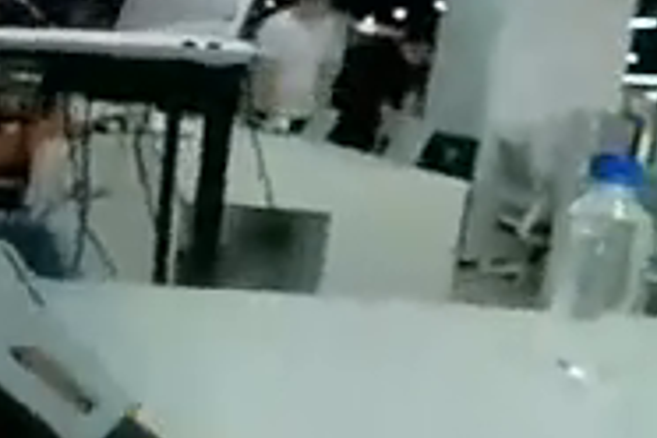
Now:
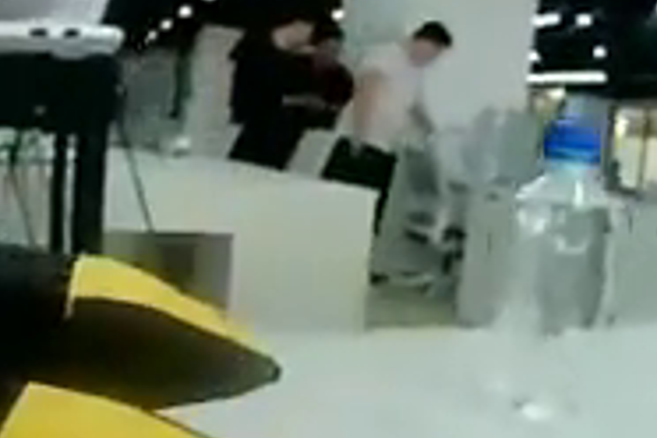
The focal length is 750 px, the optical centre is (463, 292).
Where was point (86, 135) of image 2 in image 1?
[212, 122]
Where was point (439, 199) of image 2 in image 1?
[531, 193]
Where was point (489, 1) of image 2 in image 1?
[587, 4]
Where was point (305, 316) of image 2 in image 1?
[391, 297]
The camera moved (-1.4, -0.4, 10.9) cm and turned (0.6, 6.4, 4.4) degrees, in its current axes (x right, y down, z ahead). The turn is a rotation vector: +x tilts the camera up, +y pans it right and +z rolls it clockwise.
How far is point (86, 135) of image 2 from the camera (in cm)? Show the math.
Same point in image 1: (212, 122)
Lens distortion: too large to triangulate
Depth ≈ 64.6 cm
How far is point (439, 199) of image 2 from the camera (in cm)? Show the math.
Same point in image 1: (531, 193)
Lens distortion: small
With the camera's turn undone = (531, 193) rotated by (-0.6, -6.4, -4.4) degrees = (440, 200)
Disparity in x = 440 − 439 = 1 px, too small to triangulate
Depth ≈ 426.6 cm
